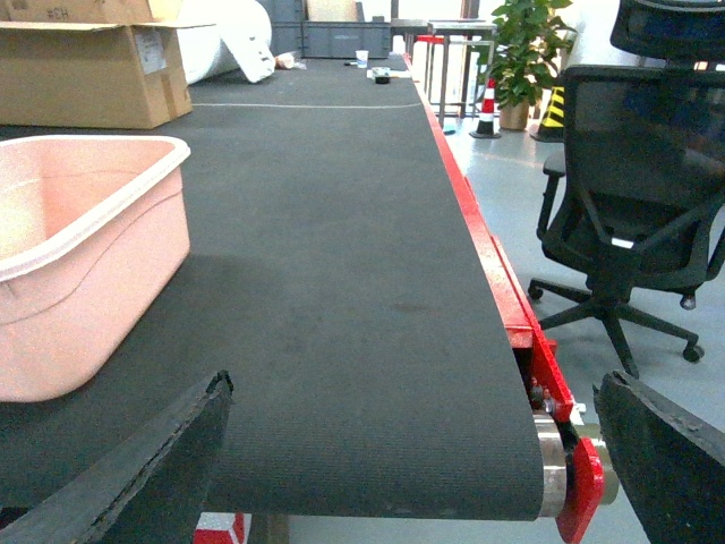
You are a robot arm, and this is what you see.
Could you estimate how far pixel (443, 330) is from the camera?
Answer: It's roughly 469 mm from the lens.
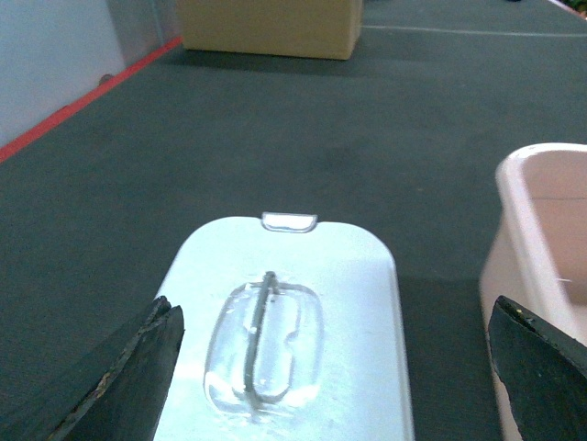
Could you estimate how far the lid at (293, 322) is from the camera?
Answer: It's roughly 345 mm from the lens.
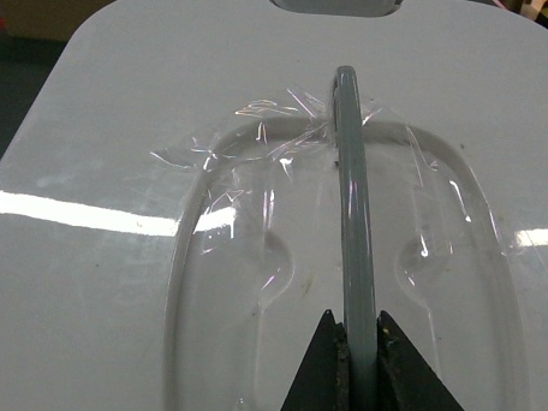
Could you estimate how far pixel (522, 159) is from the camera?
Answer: It's roughly 170 mm from the lens.
